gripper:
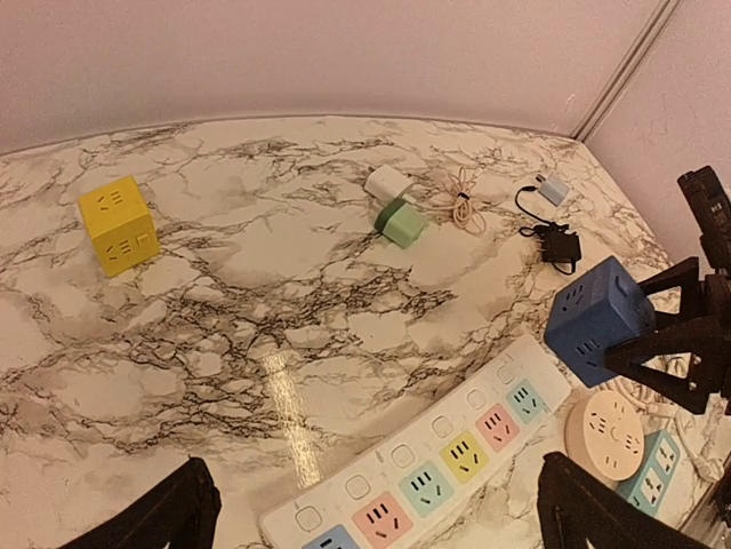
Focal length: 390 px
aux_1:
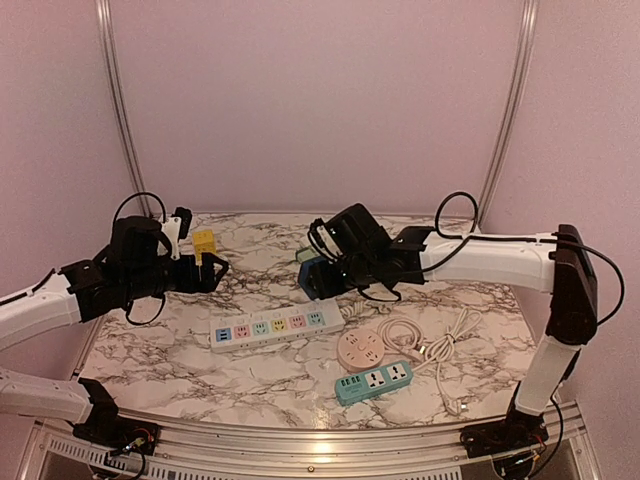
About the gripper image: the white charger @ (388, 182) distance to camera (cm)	43.8
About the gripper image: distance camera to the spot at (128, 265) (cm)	31.2
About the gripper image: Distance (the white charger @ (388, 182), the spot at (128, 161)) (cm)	31.9
